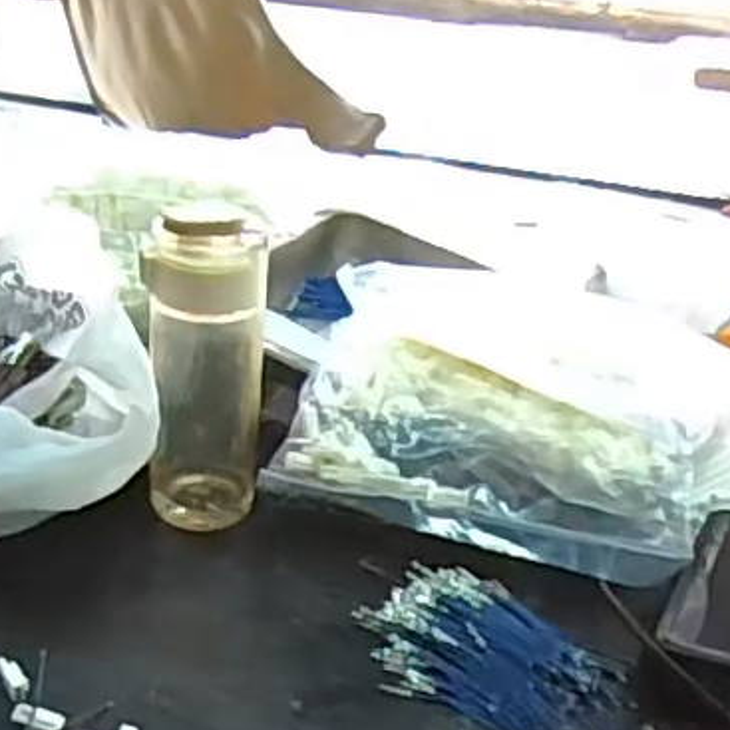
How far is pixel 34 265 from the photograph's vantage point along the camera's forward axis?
0.734 metres

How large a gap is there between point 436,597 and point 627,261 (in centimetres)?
48.2

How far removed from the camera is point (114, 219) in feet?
3.009

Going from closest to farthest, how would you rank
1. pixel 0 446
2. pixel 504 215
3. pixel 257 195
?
pixel 0 446
pixel 257 195
pixel 504 215

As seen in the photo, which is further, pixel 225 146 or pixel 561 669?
pixel 225 146

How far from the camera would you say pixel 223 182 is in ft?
3.151

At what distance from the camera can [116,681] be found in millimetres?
571

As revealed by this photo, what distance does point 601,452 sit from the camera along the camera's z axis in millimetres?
692

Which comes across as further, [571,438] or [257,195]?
[257,195]

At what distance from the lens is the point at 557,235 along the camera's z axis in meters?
1.038

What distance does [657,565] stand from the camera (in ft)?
2.160

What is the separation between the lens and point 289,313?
0.919 m

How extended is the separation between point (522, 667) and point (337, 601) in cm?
11.8

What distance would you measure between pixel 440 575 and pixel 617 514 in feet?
0.361

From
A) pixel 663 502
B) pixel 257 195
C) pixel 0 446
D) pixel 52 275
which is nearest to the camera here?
pixel 0 446

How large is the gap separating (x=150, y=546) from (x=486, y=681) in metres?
0.238

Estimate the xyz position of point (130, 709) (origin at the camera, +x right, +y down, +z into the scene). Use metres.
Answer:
(-0.119, 0.175, 0.553)

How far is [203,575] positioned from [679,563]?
0.927 feet

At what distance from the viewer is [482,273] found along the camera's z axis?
939 millimetres

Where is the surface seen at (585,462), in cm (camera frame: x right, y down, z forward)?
(13.2, 5.9, 68.5)

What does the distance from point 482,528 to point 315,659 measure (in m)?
0.127

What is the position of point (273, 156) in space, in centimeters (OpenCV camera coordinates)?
(-8.3, -18.6, 101.8)

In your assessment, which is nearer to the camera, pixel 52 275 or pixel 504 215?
pixel 52 275
